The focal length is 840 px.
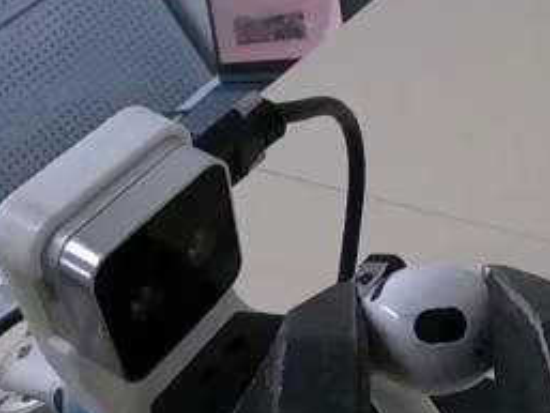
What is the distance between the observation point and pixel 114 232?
17.2 cm

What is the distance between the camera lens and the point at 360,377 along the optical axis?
7.4cm

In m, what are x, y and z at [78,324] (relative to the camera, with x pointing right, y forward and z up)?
(-0.041, 0.179, -0.025)

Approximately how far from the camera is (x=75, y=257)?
16.9 cm

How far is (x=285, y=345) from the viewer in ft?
0.261

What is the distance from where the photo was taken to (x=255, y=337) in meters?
0.222

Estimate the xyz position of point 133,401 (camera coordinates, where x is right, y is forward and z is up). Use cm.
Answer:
(-3.3, 19.9, -4.6)

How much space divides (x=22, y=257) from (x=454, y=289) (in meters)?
0.105

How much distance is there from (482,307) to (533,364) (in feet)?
0.062

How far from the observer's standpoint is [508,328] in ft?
0.281

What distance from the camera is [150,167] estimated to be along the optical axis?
0.185 meters

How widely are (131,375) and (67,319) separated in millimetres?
18

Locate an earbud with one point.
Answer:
[422,330]

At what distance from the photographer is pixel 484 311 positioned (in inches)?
3.69

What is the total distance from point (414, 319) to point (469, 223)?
394mm
